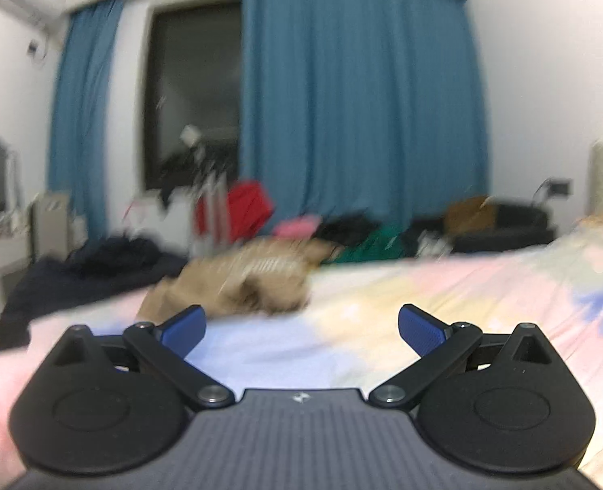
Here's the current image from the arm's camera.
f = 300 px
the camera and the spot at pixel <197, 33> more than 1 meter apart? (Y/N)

Y

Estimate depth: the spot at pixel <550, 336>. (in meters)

0.354 meters

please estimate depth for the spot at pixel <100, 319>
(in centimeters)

48.8 centimeters

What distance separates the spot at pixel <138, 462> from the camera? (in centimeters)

3.5 centimeters

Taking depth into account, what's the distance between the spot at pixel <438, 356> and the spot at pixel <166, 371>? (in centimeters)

7.1 centimeters

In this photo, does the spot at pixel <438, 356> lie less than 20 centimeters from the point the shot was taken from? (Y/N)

Y

